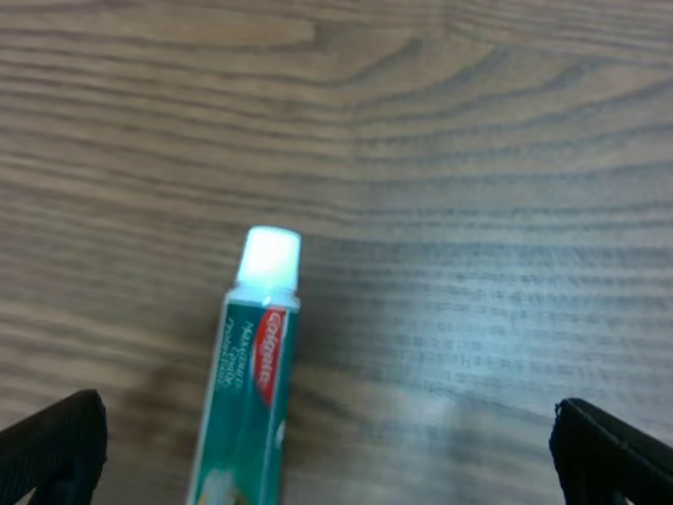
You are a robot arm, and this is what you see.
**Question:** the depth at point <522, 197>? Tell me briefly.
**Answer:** I'd estimate 15.0 cm.

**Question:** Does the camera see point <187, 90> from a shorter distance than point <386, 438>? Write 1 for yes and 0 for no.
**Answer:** 0

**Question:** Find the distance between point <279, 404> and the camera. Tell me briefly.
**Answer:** Close to 12.1 cm.

